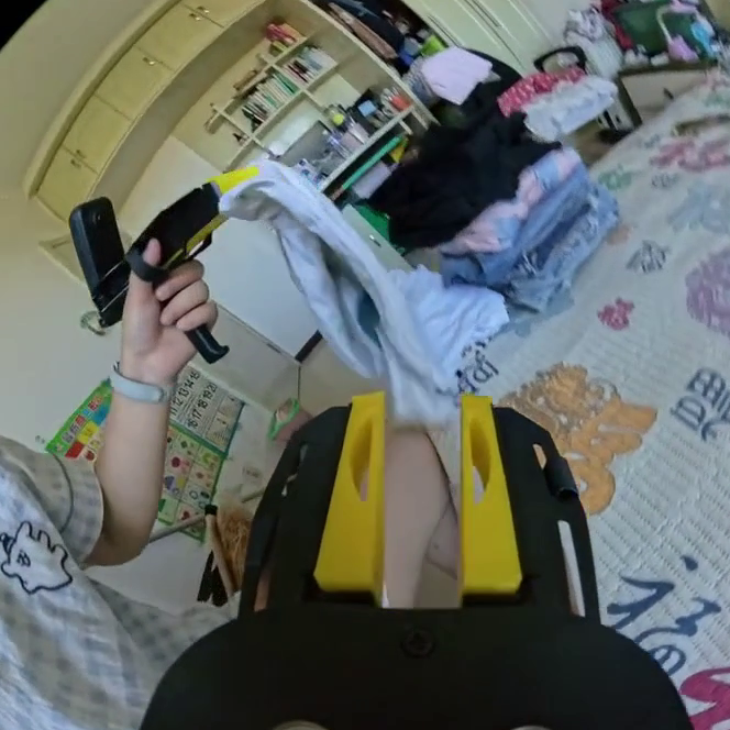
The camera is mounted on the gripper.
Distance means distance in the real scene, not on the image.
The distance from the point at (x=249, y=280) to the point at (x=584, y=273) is 2.753 m.
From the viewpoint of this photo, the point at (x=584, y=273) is 0.423 m away.
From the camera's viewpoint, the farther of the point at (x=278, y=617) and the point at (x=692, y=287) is the point at (x=692, y=287).
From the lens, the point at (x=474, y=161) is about 0.376 m away.
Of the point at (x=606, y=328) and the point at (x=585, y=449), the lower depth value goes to the point at (x=585, y=449).
